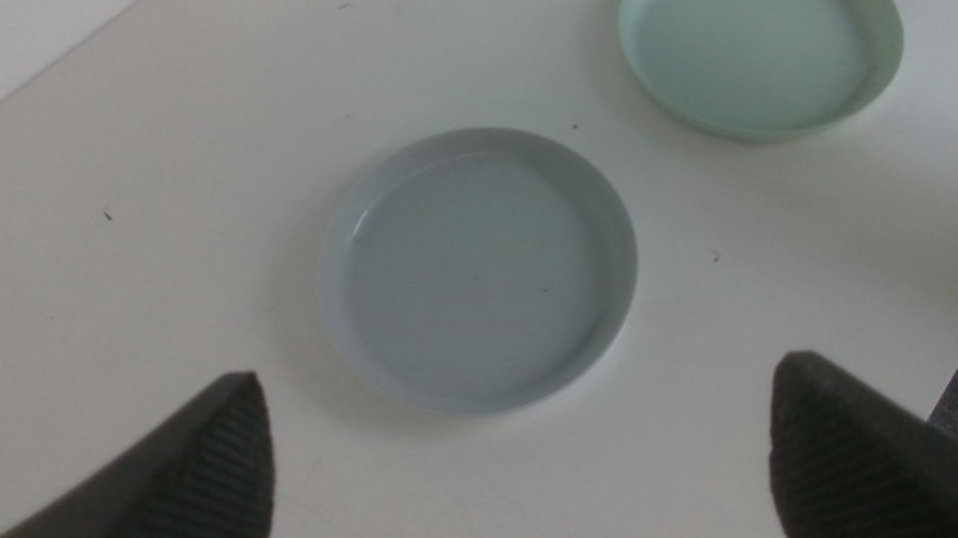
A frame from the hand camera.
For alignment with the grey-blue bowl at x=479, y=268, the direction of travel is left.
The depth of the grey-blue bowl at x=479, y=268 is 0.50 m.
